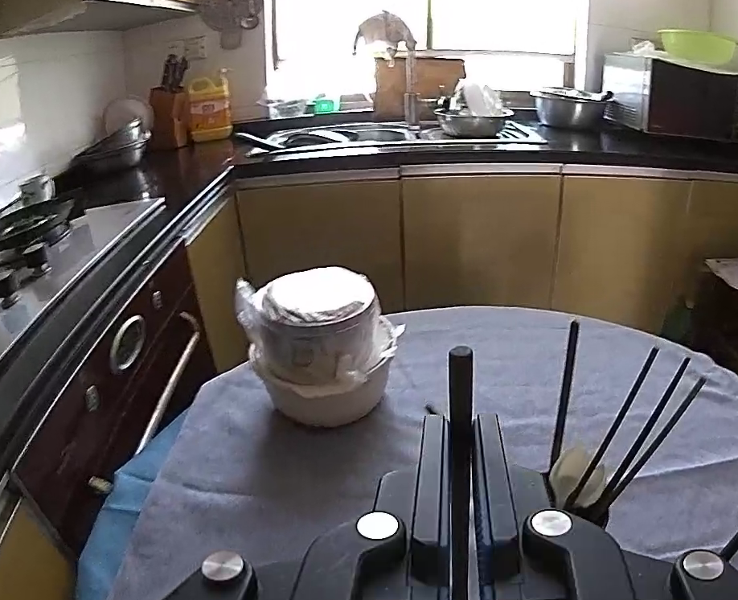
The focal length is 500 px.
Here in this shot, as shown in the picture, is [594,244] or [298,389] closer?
[298,389]

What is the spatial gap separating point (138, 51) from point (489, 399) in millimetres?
1685

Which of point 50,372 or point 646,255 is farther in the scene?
point 646,255

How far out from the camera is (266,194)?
1.220 metres

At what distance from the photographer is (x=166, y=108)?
1.479 meters

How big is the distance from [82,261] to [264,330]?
1.160ft

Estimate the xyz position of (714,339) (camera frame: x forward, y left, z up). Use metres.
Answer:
(1.294, -1.091, -0.130)

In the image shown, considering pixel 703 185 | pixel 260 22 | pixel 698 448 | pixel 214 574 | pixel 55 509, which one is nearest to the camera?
pixel 214 574

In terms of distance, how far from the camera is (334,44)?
160.6 cm

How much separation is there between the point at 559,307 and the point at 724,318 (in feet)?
1.897

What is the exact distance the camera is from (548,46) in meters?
1.580

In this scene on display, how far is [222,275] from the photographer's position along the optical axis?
110.8 centimetres

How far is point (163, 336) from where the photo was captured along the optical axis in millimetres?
764

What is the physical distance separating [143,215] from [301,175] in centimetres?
46.6

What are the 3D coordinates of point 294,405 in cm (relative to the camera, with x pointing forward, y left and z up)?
(56.5, 8.9, -12.2)

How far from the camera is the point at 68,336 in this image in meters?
0.500

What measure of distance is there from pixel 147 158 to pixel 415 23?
3.349 feet

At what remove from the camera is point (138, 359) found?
67.0 centimetres

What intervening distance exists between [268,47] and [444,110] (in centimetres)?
68.7

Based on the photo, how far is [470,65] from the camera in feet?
5.356

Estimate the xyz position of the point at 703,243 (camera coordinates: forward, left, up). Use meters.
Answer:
(1.251, -1.008, 0.178)

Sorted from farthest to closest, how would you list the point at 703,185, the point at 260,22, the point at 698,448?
the point at 260,22 → the point at 703,185 → the point at 698,448

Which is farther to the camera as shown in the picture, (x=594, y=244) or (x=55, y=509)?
(x=594, y=244)
